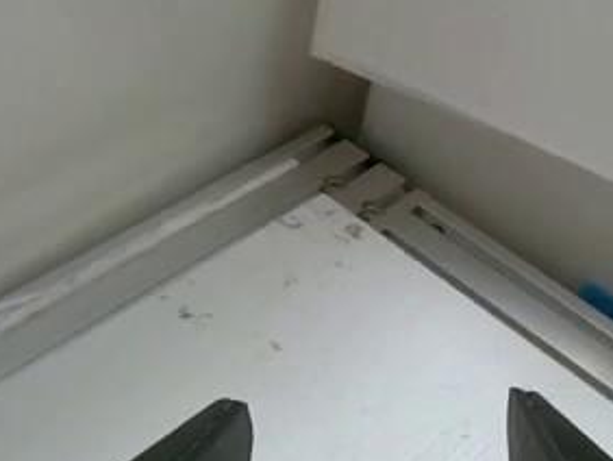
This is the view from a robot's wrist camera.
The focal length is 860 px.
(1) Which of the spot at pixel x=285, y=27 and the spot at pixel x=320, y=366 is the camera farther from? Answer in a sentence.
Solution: The spot at pixel x=285, y=27 is the farther one.
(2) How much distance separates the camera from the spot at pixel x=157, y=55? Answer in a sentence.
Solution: It's 40.7 cm away.
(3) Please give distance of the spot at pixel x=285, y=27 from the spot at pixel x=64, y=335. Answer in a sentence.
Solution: My estimate is 19.3 cm.
